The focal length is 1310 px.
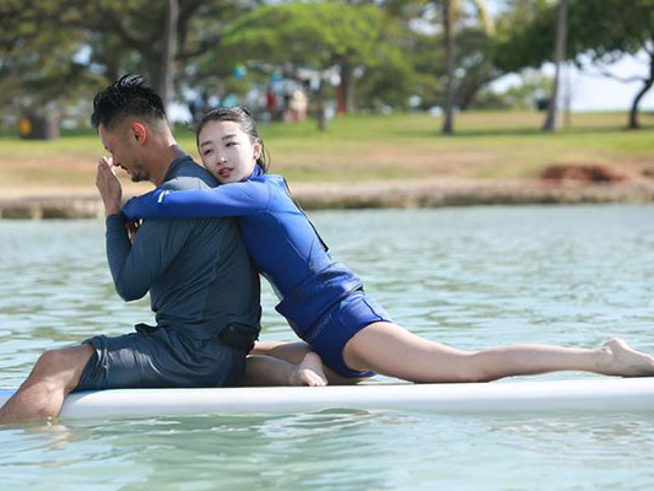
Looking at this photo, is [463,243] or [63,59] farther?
[63,59]

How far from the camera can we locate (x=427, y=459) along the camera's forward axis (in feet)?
14.0

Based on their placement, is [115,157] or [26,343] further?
[26,343]

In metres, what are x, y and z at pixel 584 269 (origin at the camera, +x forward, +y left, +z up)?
(11.15, -2.20, -0.20)

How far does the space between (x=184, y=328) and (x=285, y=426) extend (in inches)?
20.5

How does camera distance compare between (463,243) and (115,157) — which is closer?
(115,157)

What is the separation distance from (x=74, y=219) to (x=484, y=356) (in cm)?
1651

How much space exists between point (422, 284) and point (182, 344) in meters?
5.51

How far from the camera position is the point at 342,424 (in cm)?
477

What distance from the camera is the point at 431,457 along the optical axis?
14.1 feet

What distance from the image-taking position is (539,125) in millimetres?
39972

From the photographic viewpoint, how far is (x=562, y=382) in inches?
191

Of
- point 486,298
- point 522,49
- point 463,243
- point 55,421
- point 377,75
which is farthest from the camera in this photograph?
point 377,75

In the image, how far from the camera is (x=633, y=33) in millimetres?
39625

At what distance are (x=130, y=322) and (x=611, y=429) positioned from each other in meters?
4.34

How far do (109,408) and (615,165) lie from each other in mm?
22854

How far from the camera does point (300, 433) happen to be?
4679 mm

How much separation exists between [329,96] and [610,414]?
166 ft

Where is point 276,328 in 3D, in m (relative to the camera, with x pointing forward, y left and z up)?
(7.99, 0.31, -0.51)

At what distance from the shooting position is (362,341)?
4.87 m

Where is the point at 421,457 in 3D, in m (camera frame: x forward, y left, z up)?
(4.31, -0.31, -0.70)

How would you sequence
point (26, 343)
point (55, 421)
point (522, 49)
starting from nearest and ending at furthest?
1. point (55, 421)
2. point (26, 343)
3. point (522, 49)

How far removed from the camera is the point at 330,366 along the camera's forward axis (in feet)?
16.7
